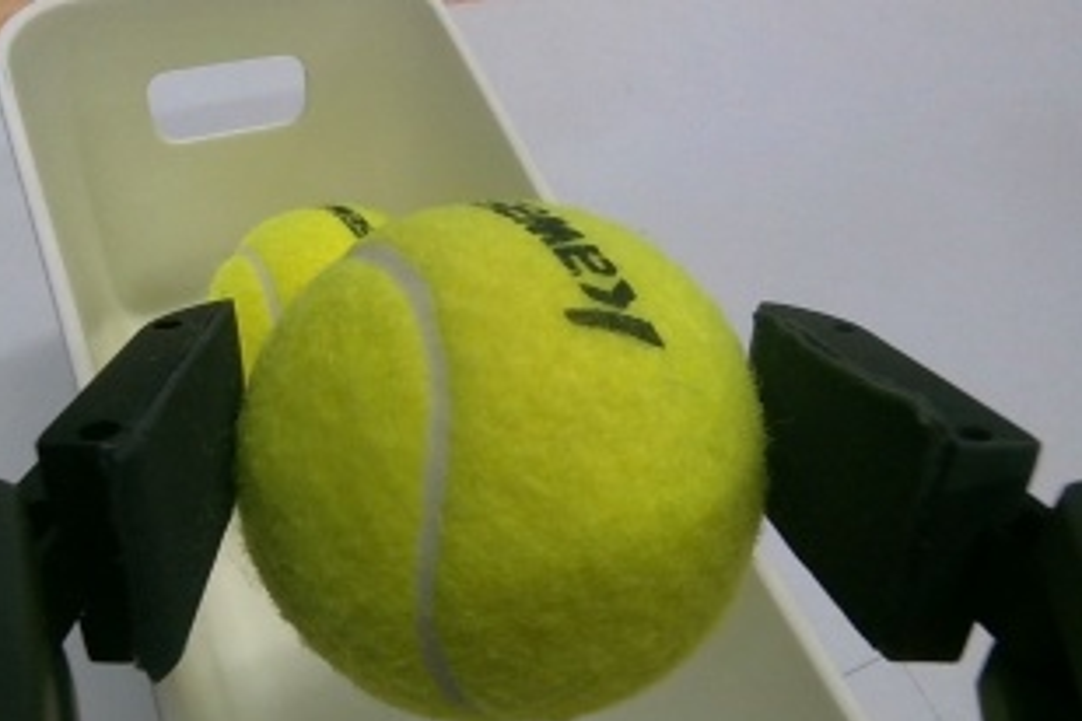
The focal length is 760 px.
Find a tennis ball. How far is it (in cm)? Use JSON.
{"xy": [502, 428], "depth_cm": 6.6}
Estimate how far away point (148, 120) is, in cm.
19.7
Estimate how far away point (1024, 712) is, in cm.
6.8
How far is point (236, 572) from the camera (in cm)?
21.2
